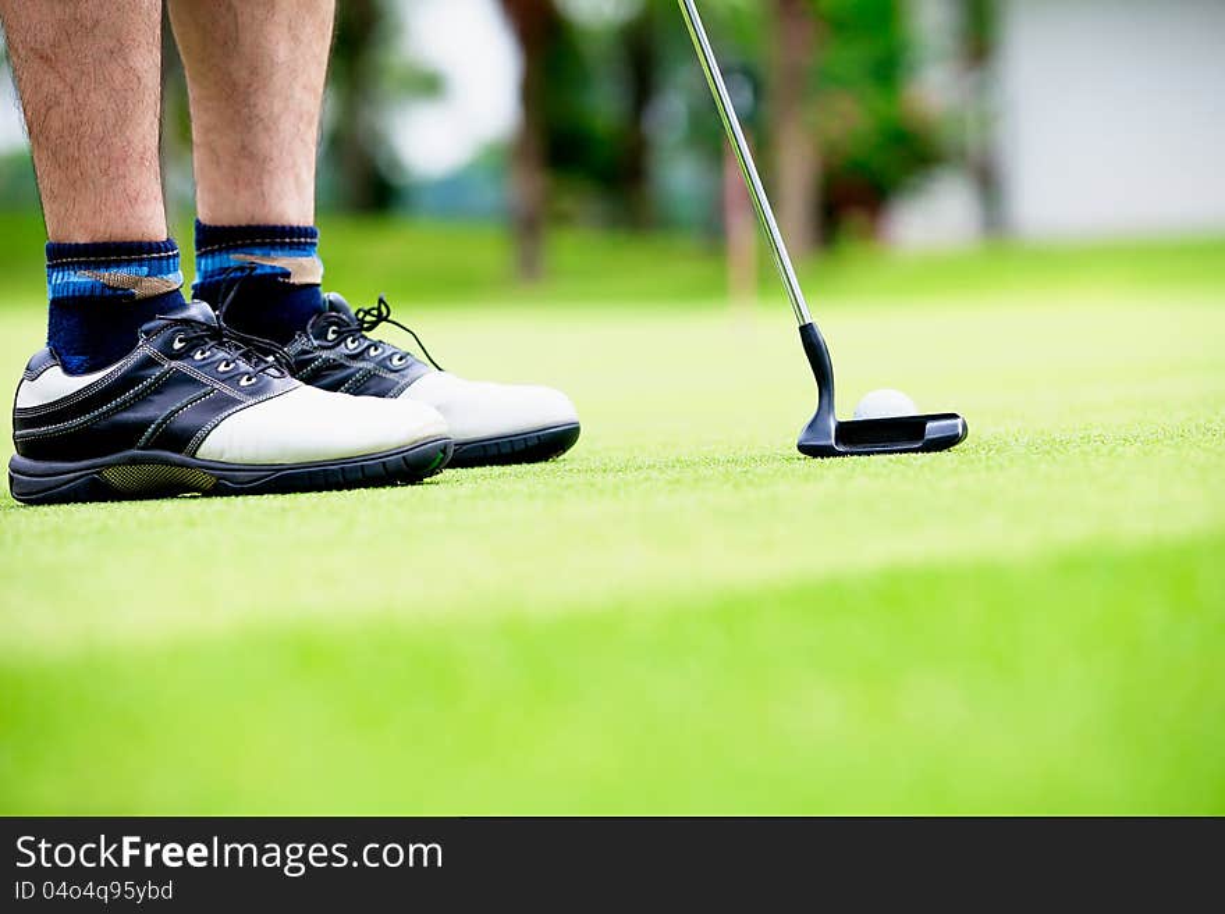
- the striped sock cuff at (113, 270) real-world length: 0.3 feet.
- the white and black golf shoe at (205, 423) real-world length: 1.0 feet.
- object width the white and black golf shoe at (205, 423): 0.4 feet.
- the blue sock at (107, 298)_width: 0.3 feet.
